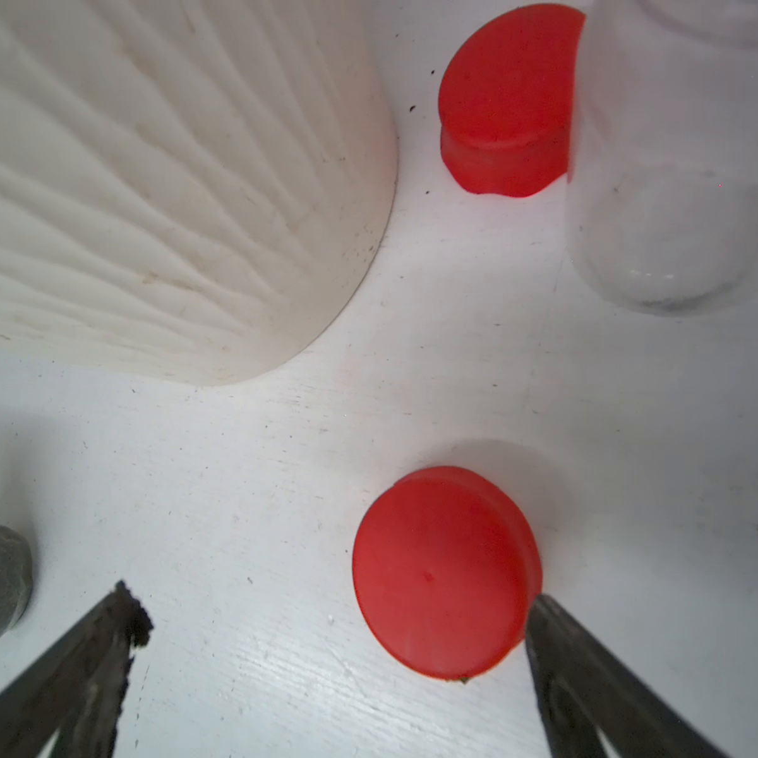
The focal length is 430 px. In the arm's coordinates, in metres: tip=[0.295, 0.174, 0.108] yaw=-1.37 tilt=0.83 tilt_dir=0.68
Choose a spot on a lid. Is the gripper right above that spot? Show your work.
Lid: at (443, 571)
Going straight down, the gripper lands at: (413, 570)
Error right in the picture ≈ 0.010 m
Error up in the picture ≈ 0.001 m
Picture right, in the arm's axes = (cos(yaw), sin(yaw)) = (cos(-1.37), sin(-1.37)) = (0.199, -0.980)
Picture up, in the arm's axes = (-sin(yaw), cos(yaw)) = (0.980, 0.199)
Move = error right · picture right + error up · picture up = 0.010 · (0.199, -0.980) + 0.001 · (0.980, 0.199) = (0.003, -0.010) m
Target = tip + move = (0.295, 0.174) + (0.003, -0.010) = (0.298, 0.164) m
Distance to move = √(0.003² + (-0.010)²) = 0.010 m
Lined up (within 0.02 m)? 0.010 < 0.02, so yes
